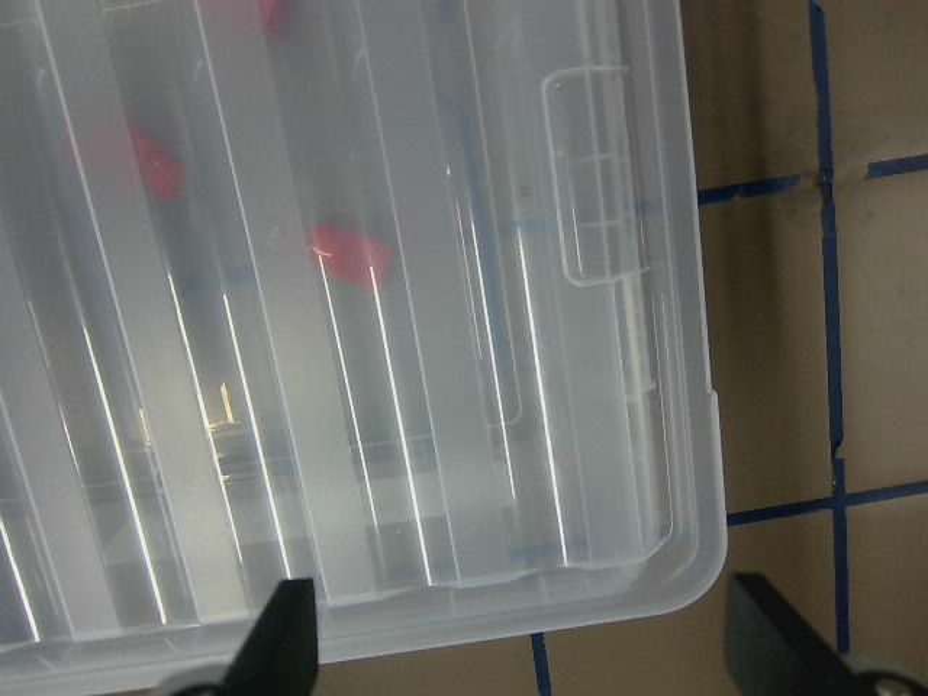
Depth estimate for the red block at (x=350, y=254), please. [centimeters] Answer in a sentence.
The depth of the red block at (x=350, y=254) is 38 cm.
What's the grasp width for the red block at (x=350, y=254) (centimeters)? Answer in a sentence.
Width-wise, the red block at (x=350, y=254) comes in at 3 cm.
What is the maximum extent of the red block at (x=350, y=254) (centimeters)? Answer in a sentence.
The overall length of the red block at (x=350, y=254) works out to 5 cm.
